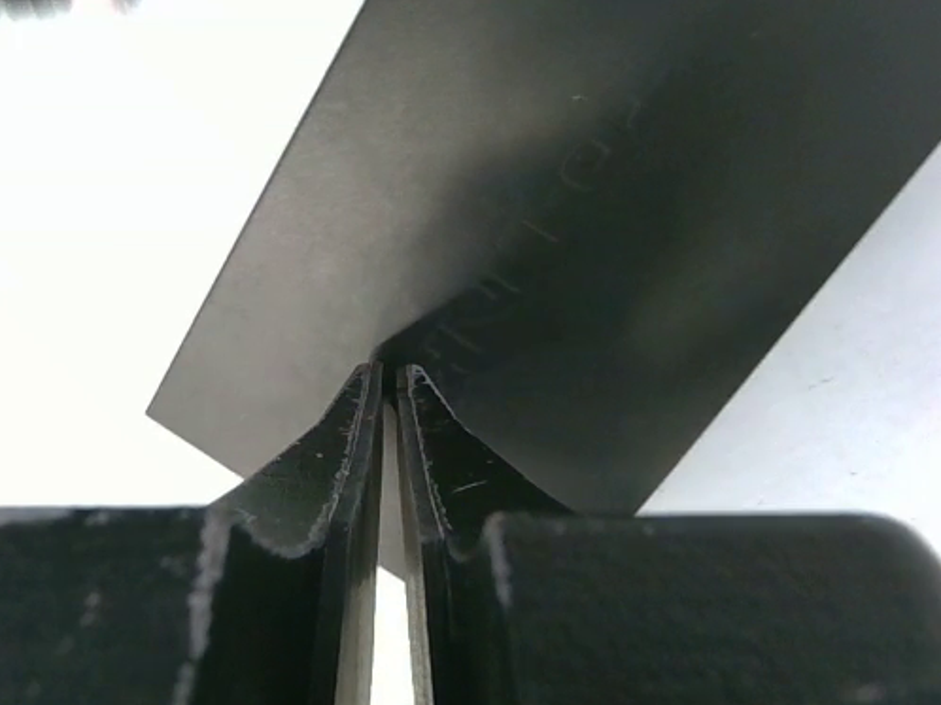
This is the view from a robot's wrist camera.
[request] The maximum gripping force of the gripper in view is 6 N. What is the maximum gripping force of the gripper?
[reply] The gripper's maximum gripping force is 6 N.
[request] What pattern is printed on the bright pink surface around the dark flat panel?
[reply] The surface around the panel isn't pink; it is white or very pale, with no printed pattern to be seen.
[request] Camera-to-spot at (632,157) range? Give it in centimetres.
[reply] 15.7 cm
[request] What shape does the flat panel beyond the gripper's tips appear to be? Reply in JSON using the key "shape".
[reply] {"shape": "rectangular"}
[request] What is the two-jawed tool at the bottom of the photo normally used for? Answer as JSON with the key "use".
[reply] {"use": "gripping and holding objects"}
